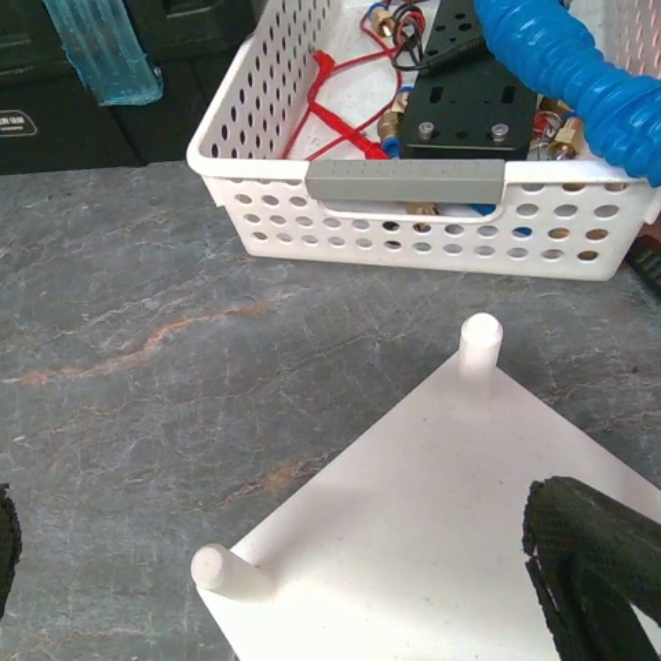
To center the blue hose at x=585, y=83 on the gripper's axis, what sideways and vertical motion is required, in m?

Right 0.113 m; up 0.066 m

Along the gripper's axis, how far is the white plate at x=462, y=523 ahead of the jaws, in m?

0.080 m

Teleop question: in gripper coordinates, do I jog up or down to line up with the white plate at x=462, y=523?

Down

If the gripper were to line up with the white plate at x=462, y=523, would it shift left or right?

Right

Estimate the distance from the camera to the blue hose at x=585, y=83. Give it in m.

0.184 m

